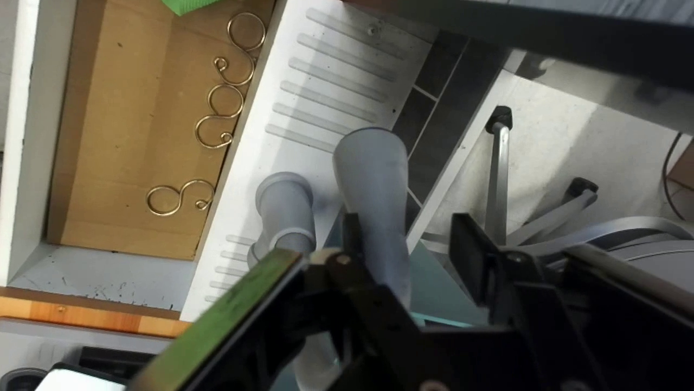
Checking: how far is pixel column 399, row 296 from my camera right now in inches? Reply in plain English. About 6.1 inches from the camera.
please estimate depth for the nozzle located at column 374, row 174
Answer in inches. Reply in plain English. It's about 7.3 inches away.
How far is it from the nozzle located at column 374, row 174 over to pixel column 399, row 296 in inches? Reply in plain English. Straight line: 2.3 inches.
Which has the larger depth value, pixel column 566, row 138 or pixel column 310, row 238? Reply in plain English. My answer is pixel column 566, row 138.
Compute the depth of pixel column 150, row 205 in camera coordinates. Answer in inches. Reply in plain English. Approximately 17.4 inches.
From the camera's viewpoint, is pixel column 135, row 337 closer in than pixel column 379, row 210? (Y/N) N
